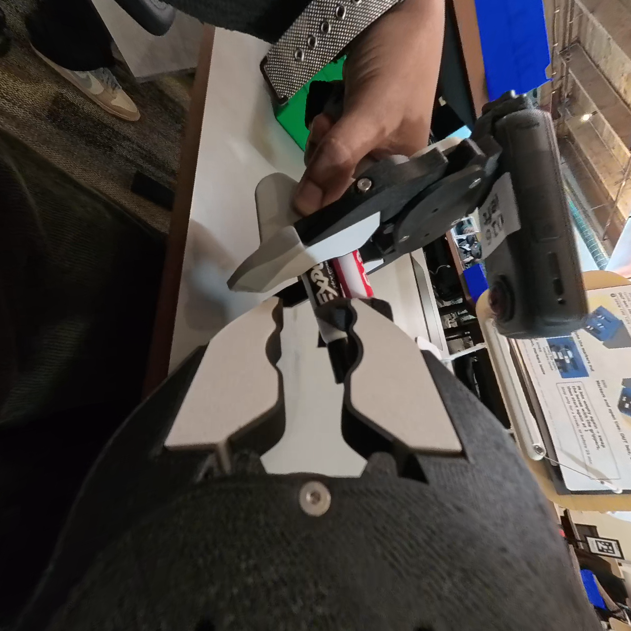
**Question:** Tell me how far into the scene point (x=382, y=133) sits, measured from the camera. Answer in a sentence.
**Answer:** I'd say 13.6 centimeters.

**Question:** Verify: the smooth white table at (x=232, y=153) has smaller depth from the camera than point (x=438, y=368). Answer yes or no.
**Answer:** no

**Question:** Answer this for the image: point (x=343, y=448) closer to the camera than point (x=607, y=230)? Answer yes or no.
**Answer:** yes

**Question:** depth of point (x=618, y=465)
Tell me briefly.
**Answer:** Estimated at 35.1 centimeters.

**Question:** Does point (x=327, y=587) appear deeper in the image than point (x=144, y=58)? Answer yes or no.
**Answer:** no

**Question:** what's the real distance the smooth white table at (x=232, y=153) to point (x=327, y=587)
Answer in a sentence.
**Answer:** I get 29.8 centimeters.

